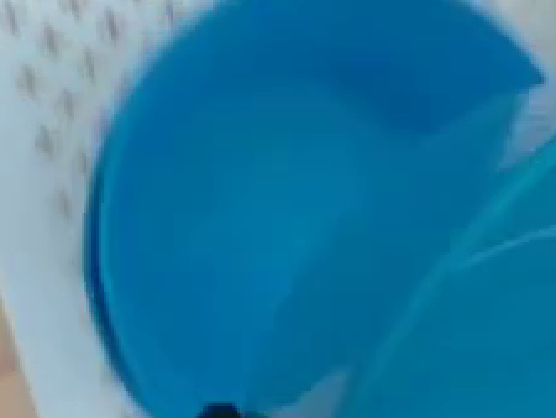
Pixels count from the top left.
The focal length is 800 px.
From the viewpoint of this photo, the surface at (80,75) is 20.5 cm away.
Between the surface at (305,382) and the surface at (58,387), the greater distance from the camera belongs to the surface at (58,387).
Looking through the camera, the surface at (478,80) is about 20.5 cm away.
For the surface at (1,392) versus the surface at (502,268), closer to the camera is the surface at (502,268).
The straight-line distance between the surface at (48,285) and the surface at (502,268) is 12.7 cm.
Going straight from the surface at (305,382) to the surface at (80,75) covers 13.8 cm.
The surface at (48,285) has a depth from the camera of 20.6 cm.
